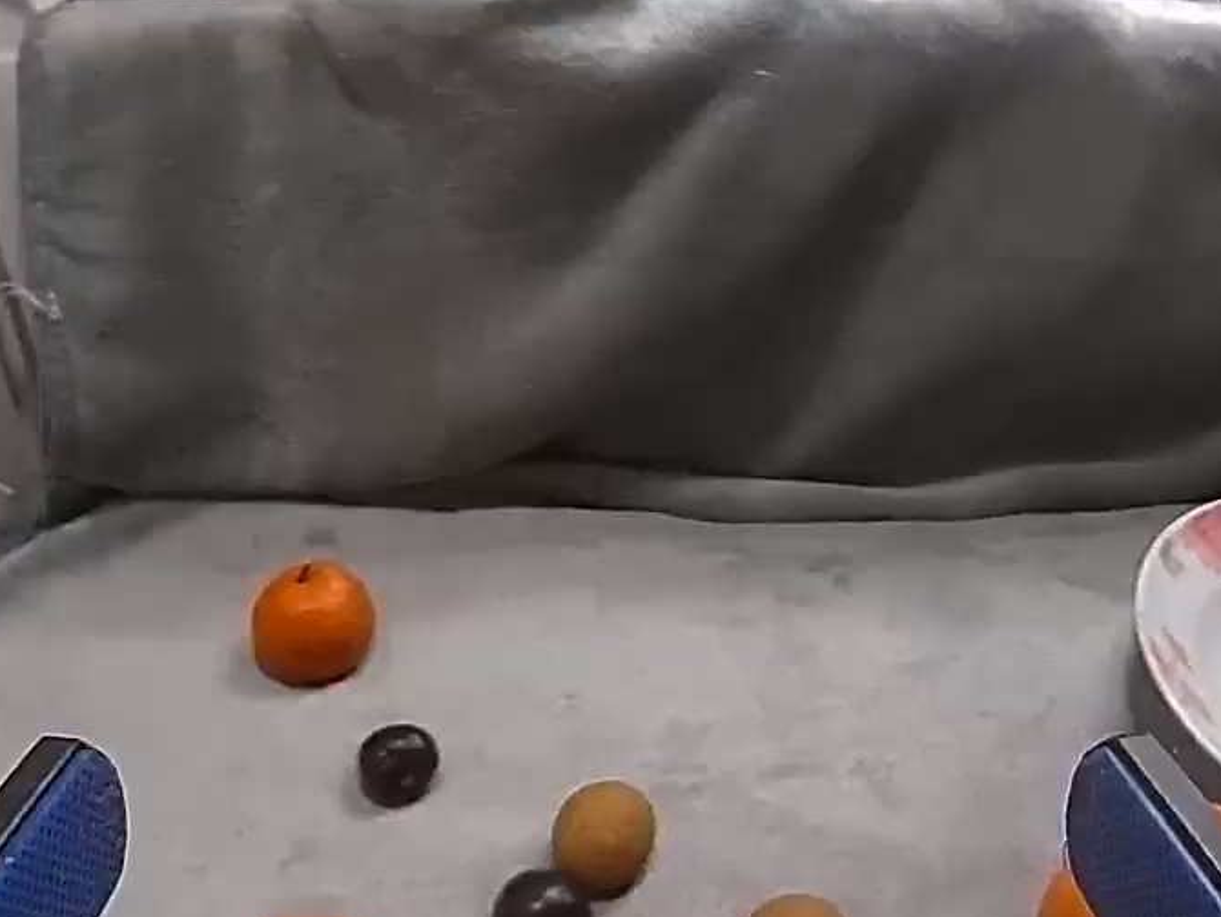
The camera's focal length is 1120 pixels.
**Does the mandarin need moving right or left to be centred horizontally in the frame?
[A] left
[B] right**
B

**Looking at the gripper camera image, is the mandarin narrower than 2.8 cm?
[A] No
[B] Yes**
A

